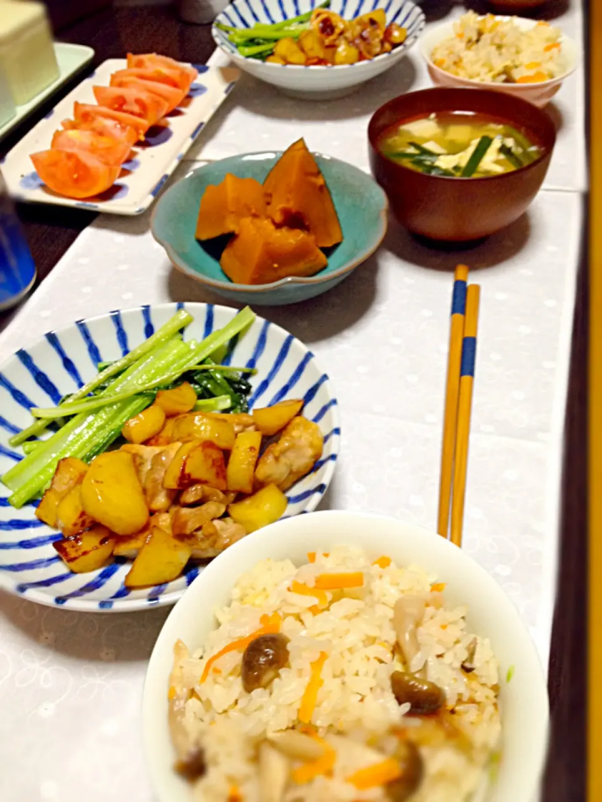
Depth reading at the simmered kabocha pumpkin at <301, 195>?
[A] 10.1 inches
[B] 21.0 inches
B

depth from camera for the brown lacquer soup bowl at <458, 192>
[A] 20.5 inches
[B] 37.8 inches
A

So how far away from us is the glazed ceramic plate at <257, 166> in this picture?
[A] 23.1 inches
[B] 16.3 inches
A

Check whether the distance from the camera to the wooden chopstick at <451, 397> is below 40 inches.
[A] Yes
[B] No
A

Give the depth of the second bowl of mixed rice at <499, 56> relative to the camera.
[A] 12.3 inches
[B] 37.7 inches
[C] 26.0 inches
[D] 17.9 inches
C

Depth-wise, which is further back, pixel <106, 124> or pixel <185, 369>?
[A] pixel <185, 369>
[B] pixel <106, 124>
B

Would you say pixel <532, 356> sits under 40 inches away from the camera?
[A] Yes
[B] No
A

